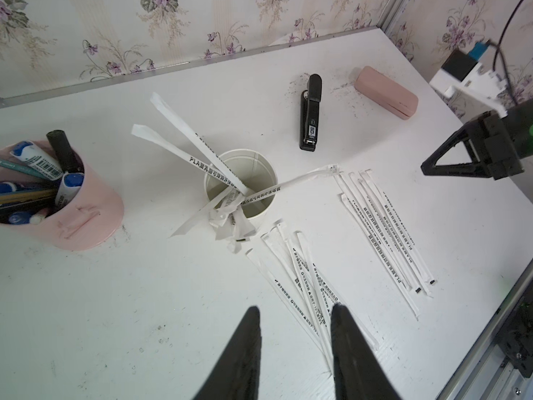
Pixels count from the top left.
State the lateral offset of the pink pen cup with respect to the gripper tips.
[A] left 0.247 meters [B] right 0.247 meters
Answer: [A] left 0.247 meters
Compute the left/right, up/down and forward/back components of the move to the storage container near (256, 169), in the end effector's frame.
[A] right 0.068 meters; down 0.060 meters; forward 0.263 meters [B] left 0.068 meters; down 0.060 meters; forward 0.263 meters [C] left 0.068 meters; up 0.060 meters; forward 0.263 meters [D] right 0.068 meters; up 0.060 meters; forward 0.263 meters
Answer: [B] left 0.068 meters; down 0.060 meters; forward 0.263 meters
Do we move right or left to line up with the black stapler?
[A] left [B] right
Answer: [B] right
